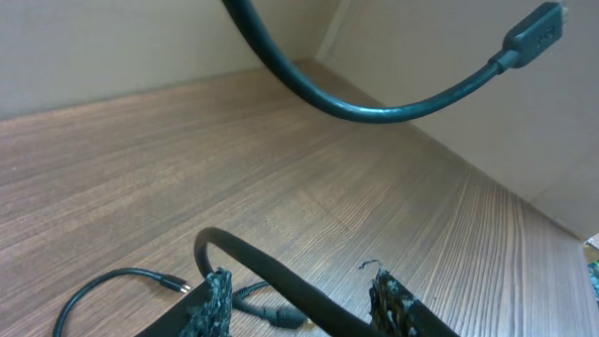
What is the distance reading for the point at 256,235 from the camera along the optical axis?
0.392 metres

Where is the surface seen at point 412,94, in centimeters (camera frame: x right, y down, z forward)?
(28.3, -18.5, 80.9)

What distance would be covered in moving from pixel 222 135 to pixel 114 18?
0.662 feet

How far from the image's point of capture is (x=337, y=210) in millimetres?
480

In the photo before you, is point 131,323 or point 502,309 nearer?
point 131,323

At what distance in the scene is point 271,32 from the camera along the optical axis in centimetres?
70.0

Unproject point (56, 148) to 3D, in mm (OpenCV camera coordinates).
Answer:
(-278, -22, 380)

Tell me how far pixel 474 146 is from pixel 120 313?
77.6cm

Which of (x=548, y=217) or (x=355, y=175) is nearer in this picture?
(x=355, y=175)

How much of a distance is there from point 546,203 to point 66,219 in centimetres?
89.3

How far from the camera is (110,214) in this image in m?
0.344

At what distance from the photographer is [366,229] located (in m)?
0.473

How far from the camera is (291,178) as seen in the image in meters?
0.498

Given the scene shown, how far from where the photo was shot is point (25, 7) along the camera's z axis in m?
0.339

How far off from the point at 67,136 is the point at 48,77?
0.074 metres

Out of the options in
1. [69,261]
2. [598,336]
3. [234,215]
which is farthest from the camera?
[598,336]

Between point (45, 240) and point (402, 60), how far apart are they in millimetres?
762

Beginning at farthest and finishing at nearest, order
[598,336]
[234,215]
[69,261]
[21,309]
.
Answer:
[598,336] > [234,215] > [69,261] > [21,309]

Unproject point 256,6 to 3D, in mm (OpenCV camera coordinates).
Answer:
(-80, -303, 616)

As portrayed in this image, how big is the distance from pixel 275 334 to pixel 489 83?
2.257 feet

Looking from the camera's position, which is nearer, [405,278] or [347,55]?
[405,278]

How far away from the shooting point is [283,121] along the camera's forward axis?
0.609m

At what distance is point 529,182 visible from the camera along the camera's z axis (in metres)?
0.732
